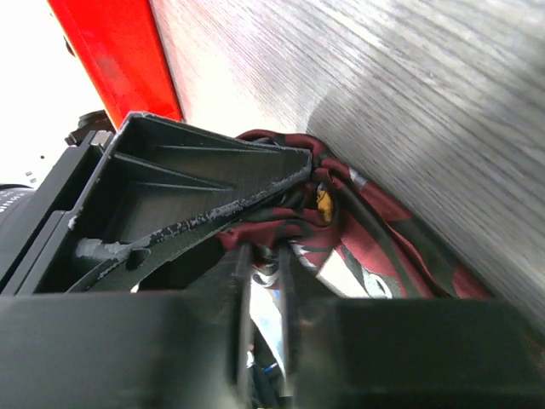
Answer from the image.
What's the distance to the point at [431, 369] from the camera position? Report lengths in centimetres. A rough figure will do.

3 cm

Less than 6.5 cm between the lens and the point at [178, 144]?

no

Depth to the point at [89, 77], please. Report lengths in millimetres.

317 mm

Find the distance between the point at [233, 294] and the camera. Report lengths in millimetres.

82 mm

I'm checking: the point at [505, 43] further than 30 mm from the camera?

yes

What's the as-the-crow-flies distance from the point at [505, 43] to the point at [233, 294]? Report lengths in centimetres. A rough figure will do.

8 cm

